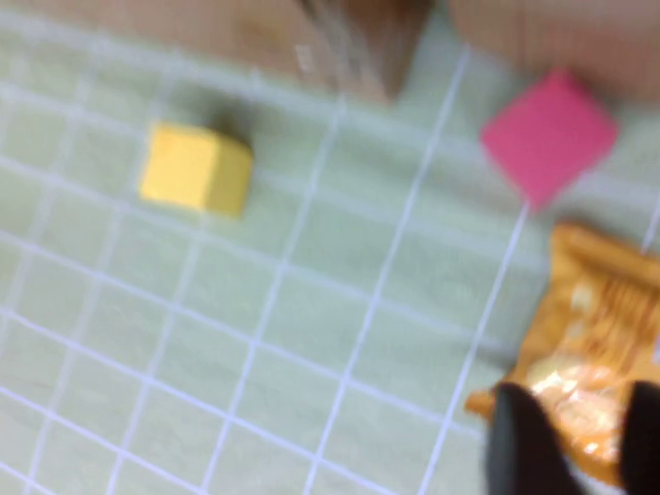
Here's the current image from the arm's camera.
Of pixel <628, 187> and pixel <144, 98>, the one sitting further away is pixel <144, 98>.
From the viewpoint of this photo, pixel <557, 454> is 9 centimeters away.
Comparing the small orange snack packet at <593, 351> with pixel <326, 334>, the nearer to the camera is the small orange snack packet at <593, 351>.
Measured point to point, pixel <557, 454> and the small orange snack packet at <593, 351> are 16 centimeters apart.
